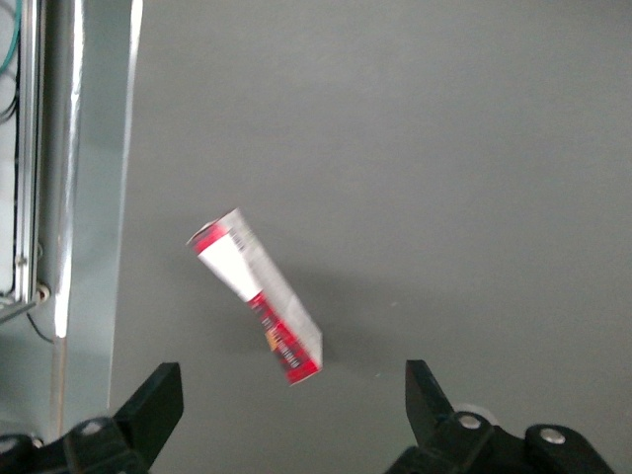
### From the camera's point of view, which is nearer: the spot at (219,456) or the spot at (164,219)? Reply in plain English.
Closer: the spot at (164,219)

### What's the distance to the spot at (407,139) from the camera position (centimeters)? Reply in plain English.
I'd say 48.1 centimeters.

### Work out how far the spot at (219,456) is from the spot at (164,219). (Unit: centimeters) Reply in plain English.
I'd say 38.2 centimeters.

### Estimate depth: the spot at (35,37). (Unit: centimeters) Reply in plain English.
Roughly 107.4 centimeters.

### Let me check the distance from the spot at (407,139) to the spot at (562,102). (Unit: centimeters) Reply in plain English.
It comes to 19.3 centimeters.

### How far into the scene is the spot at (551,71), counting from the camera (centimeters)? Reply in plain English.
Approximately 45.9 centimeters.

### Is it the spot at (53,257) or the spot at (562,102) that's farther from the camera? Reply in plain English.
Looks like the spot at (53,257).

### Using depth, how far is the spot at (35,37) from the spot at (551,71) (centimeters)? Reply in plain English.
Around 129.5 centimeters, point to point.

